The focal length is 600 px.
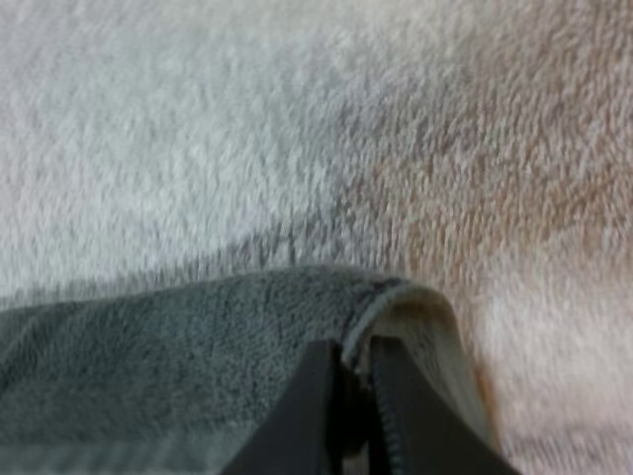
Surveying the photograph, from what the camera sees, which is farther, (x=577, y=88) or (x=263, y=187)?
(x=263, y=187)

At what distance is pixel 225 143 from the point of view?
0.215 m

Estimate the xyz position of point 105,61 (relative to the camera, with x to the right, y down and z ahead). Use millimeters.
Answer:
(-80, -68, 223)

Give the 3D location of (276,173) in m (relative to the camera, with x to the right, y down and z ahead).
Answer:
(-0.017, -0.026, 0.212)

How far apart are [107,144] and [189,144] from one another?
0.114 feet

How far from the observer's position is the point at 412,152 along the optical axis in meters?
0.196

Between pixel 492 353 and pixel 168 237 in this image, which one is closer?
pixel 492 353

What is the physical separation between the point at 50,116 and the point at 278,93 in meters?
0.094

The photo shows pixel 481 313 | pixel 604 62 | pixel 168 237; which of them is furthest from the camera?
pixel 168 237

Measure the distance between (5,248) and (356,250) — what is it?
152 millimetres

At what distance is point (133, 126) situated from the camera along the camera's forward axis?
0.225 m

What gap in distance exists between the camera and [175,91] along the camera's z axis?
21.7cm

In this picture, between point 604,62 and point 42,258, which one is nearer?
point 604,62

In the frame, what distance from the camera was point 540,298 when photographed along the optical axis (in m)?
0.193

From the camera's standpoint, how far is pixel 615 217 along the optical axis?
7.18 inches

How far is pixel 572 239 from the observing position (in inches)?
7.37

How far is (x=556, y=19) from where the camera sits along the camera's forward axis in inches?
6.98

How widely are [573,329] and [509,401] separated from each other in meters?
0.032

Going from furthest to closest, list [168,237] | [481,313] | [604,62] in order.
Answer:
[168,237] > [481,313] > [604,62]

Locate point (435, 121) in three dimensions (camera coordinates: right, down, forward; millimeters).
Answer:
(36, -40, 192)

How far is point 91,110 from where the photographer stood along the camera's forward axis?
228 mm

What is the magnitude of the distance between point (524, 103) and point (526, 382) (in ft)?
0.295

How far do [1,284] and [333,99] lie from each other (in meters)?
0.166
